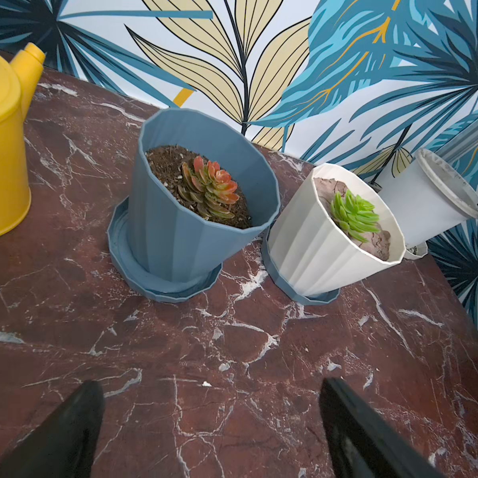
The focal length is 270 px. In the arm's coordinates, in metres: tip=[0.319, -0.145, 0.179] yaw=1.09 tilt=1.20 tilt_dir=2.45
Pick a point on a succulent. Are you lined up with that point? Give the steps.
Succulent: at (208, 190)
Where the gripper would land if lowered vertically: (113, 432)
Offset right in the image ≈ 0.025 m
Offset up in the image ≈ 0.164 m
Image right, in the arm's axes = (cos(yaw), sin(yaw)) = (cos(1.09), sin(1.09)) = (0.462, 0.887)
Image up, in the arm's axes = (-sin(yaw), cos(yaw)) = (-0.887, 0.462)
Move = offset right * image right + offset up * image up = 0.025 * (0.462, 0.887) + 0.164 * (-0.887, 0.462) = (-0.134, 0.098) m
Target = tip + move = (0.319, -0.145) + (-0.134, 0.098) = (0.185, -0.047) m
Length of the move = sqrt((-0.134)^2 + 0.098^2) = 0.166 m
Lined up (within 0.02 m)? 0.166 >= 0.02, so no
